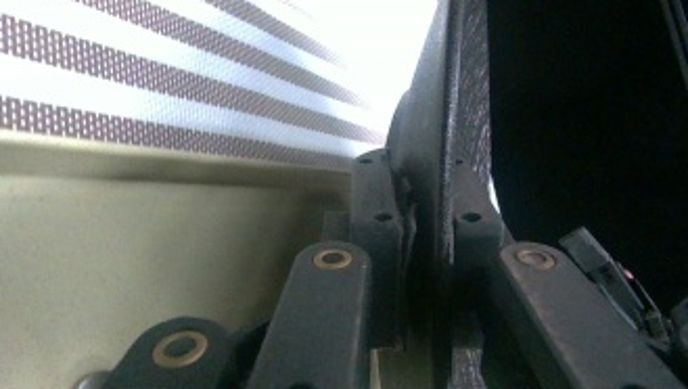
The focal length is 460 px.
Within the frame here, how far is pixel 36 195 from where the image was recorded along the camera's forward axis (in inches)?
4.42

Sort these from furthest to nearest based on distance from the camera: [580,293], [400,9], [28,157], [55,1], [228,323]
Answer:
1. [400,9]
2. [228,323]
3. [55,1]
4. [28,157]
5. [580,293]

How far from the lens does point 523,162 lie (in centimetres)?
119.0

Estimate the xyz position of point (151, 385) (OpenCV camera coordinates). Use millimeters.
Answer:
(-22, 22, 53)

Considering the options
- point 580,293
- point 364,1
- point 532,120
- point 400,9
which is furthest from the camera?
point 532,120

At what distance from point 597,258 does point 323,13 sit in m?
0.298

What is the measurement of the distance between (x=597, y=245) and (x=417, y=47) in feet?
0.781

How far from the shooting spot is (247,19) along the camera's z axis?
20.4cm

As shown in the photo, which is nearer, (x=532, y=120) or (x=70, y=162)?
(x=70, y=162)

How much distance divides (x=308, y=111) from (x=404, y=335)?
0.163 metres

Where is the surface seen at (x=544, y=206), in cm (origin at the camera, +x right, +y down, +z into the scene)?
(52.9, 3.0, 117.3)

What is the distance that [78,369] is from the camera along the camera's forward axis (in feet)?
0.372

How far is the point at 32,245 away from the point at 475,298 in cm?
10.1

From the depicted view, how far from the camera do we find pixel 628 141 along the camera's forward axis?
107.4 cm

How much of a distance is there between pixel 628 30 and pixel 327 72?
113.0 centimetres

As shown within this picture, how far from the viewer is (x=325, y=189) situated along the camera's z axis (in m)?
0.223

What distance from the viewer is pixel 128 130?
141 mm

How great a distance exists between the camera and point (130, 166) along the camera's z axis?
12.9 centimetres

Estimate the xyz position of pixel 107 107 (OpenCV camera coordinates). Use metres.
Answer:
(-0.070, -0.026, 0.136)

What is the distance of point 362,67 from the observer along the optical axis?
0.996ft

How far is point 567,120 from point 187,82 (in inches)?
45.97

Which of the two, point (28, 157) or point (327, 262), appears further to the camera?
point (28, 157)

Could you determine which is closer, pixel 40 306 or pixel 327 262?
pixel 327 262
